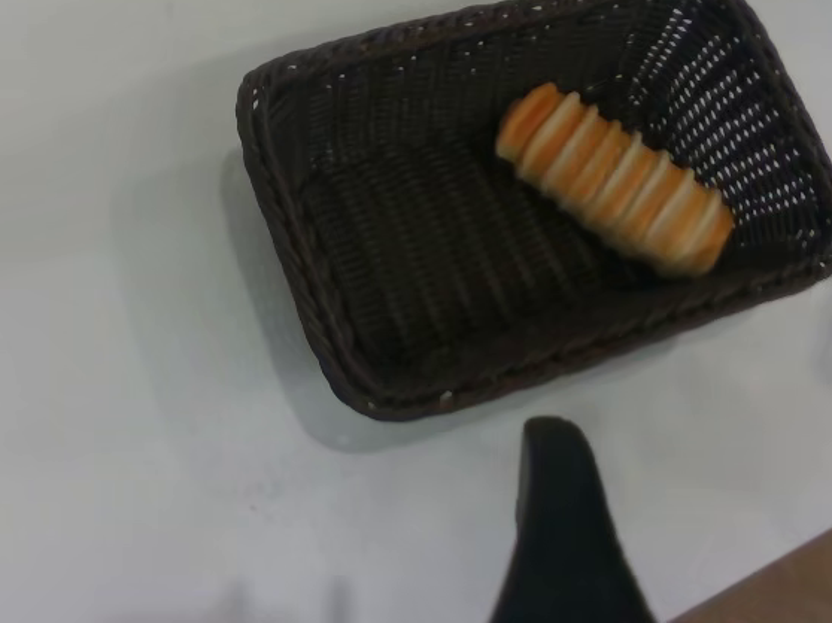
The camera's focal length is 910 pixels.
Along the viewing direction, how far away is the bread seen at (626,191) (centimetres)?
52.0
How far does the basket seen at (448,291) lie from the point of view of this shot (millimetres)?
532
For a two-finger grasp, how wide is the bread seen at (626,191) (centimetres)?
5.6
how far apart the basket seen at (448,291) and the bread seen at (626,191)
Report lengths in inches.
4.6
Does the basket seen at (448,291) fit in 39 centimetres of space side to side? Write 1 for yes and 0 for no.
1
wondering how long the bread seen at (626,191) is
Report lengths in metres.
0.146
